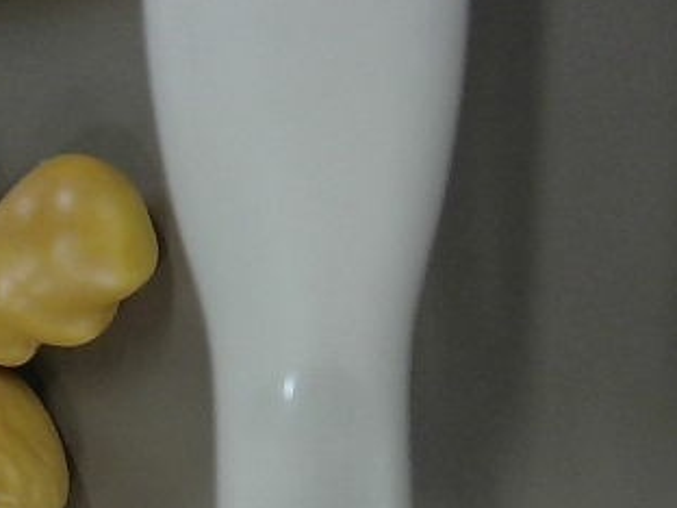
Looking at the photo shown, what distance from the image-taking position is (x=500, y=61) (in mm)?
197

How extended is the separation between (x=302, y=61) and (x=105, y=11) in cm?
13.2

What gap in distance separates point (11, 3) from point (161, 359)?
102 millimetres

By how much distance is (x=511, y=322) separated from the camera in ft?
0.653

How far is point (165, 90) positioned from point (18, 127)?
141mm

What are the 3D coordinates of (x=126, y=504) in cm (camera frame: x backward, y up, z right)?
(-25.3, -6.5, -5.5)

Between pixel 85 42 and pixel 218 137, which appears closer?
pixel 218 137

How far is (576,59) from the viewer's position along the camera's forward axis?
0.191m

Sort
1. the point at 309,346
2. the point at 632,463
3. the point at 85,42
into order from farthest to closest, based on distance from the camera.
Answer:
the point at 85,42 > the point at 632,463 > the point at 309,346

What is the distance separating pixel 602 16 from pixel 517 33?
0.050 ft

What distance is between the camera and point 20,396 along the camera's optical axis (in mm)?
254

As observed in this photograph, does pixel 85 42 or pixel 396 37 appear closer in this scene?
pixel 396 37

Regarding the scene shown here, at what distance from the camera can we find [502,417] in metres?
0.201

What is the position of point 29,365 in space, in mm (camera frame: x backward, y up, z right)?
(-267, -30, -85)

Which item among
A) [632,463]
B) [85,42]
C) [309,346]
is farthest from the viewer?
[85,42]

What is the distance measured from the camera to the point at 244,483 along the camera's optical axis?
125 mm

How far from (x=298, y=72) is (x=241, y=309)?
0.031m

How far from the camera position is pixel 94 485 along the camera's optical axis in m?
0.258

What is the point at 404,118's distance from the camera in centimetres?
13.3

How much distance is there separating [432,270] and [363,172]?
7.9 cm

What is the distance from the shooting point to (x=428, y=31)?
0.136 m

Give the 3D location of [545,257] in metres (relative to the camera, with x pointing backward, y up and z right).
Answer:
(-0.195, -0.001, 0.039)

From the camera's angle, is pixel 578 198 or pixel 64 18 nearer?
pixel 578 198
